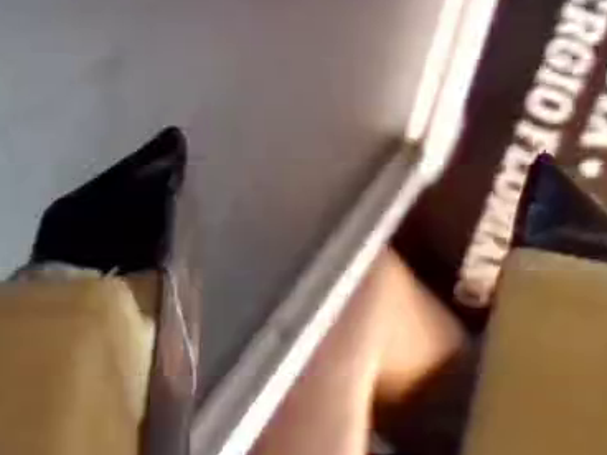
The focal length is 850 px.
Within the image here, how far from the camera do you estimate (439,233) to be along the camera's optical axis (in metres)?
0.695

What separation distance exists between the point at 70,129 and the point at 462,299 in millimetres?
506

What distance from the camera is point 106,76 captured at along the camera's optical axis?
271mm

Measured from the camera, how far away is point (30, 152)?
0.261 m

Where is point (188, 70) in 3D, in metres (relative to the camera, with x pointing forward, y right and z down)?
(0.304, -0.041, -0.057)

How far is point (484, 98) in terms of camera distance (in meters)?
0.612

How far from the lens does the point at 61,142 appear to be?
26.9 cm

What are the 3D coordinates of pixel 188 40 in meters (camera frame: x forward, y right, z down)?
(0.296, -0.040, -0.066)

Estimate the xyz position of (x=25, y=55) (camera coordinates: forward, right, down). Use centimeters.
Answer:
(24.1, -8.0, -4.9)

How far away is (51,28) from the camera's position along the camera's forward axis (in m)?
0.244

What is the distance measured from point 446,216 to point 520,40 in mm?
162

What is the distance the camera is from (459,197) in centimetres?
66.7

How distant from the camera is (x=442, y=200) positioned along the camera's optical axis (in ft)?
2.219

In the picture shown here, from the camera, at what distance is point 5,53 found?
0.772 feet
